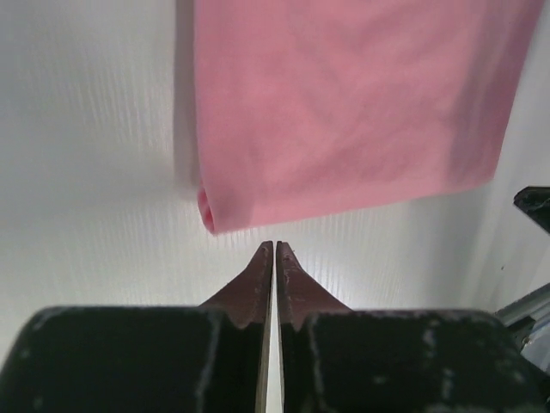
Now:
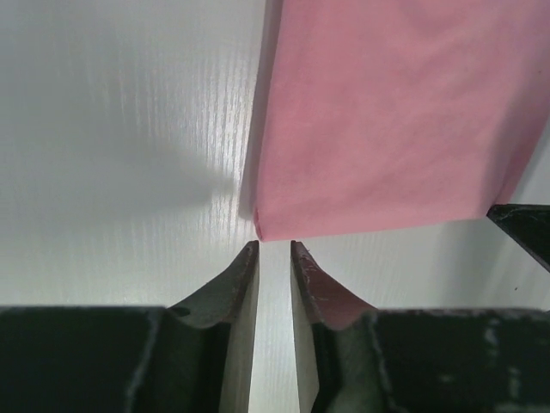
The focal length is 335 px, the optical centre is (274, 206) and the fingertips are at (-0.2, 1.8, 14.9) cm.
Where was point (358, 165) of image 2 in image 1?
[308, 143]
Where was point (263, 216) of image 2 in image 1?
[211, 205]
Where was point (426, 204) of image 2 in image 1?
[391, 181]
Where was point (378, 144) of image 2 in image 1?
[326, 119]
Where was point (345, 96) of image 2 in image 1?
[280, 69]
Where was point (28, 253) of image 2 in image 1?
out of view
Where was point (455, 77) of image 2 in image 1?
[407, 41]
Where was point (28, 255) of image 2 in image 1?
out of view
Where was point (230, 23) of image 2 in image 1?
out of view
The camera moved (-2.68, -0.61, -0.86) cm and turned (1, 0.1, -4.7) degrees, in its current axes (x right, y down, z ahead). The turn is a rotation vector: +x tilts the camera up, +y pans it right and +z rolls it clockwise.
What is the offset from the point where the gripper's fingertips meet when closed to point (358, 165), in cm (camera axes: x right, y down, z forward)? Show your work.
Match in image 1: (308, 143)
Lens distortion: small
Without the rotation = (308, 143) rotated by (-1, -0.1, 4.7) degrees = (312, 152)
Disparity in x = 312 - 358 = -46 px
Pixels from centre = 312 - 274 = 38 px
Depth = (focal length × move right - pixels from centre × move ahead) / disparity = (335 × (-2.68) - 38 × (-0.86)) / (-46) = (-897.8 - (-32.68)) / (-46) = -865.12 / (-46) = 18.8 cm
Right of the camera = (x - centre x) × depth / focal length = (358 - 274) × 18.8 / 335 = 4.7 cm
Down from the camera = (y - centre y) × depth / focal length = (165 - 206) × 18.8 / 335 = -2.3 cm
Offset = (right, down, depth) - fingertips = (4.7, -2.3, 18.8) - (-0.2, 1.8, 14.9) = (4.9, -4.1, 3.9) cm
Between the fingers? no
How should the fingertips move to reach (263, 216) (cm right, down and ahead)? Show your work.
Match in image 1: (211, 205)
Lens distortion: small
Without the rotation = (211, 205) rotated by (-1, -0.1, 4.7) degrees = (210, 206)
Disparity in x = 210 - 263 = -53 px
Pixels from centre = 210 - 274 = -64 px
Depth = (focal length × move right - pixels from centre × move ahead) / disparity = (335 × (-2.68) - (-64) × (-0.86)) / (-53) = (-897.8 - 55.04) / (-53) = -952.84 / (-53) = 18.0 cm
Right of the camera = (x - centre x) × depth / focal length = (263 - 274) × 18.0 / 335 = -0.6 cm
Down from the camera = (y - centre y) × depth / focal length = (216 - 206) × 18.0 / 335 = 0.5 cm
Offset = (right, down, depth) - fingertips = (-0.6, 0.5, 18.0) - (-0.2, 1.8, 14.9) = (-0.4, -1.3, 3.1) cm
Between the fingers? no
